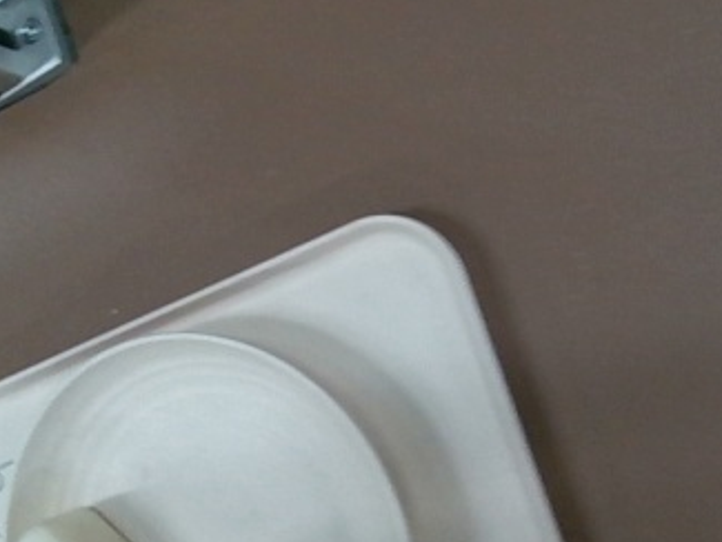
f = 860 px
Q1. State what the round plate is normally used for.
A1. It is normally used for holding or serving food.

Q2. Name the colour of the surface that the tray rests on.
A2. Brown

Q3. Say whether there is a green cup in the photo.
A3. No, there isn't.

Q4. Are the camera and the plate at pixel column 265, row 540 less than 20 cm apart? (Y/N)
A4. N

